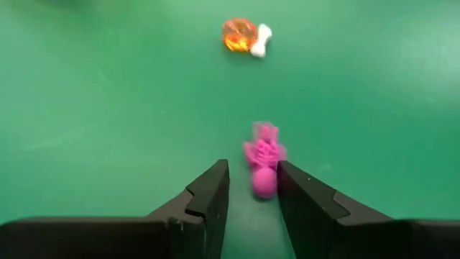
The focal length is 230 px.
[request] Q: in the tool frame, how should the end effector translate to align with the orange-and-white trinket near [244, 34]?
[reply] 0.3 cm to the left, 6.1 cm up
[request] Still short of the orange-and-white trinket near [244, 34] after the jaws advance 2.9 cm straight ahead? True or false?
[reply] true
[request] How far does the pink trinket near [262, 167] sit to either side of the jaws?
[reply] 0.4 cm to the right
